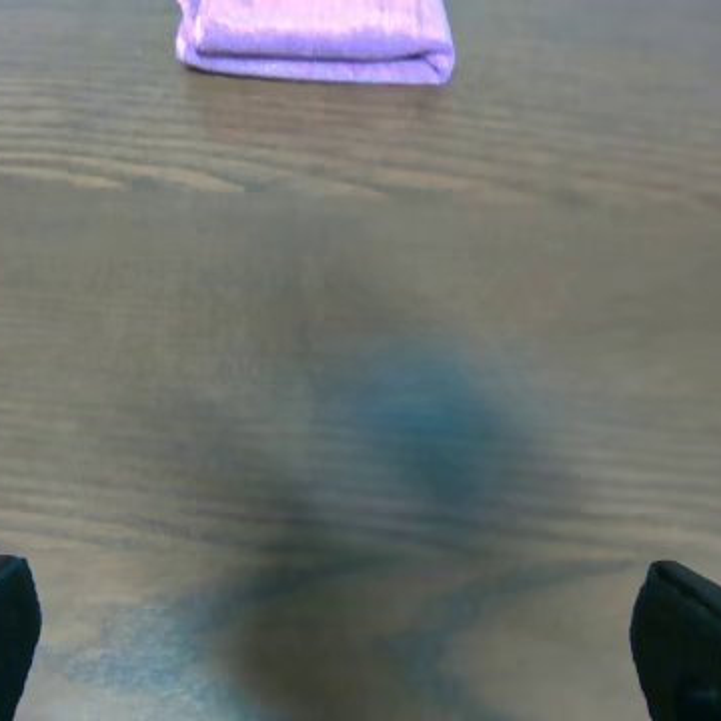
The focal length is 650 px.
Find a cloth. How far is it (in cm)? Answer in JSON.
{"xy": [327, 41], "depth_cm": 35.1}
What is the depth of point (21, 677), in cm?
9.3
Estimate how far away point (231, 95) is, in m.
0.367
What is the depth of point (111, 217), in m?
0.321
